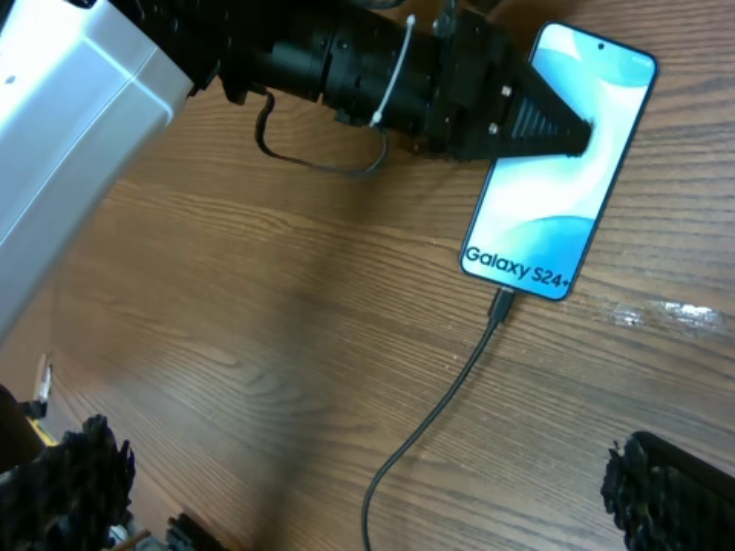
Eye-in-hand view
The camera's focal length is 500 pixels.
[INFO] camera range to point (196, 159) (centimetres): 58
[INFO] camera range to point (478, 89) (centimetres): 26
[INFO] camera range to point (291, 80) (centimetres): 26
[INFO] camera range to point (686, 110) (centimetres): 28
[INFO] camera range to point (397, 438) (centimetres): 40
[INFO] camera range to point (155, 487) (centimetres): 62
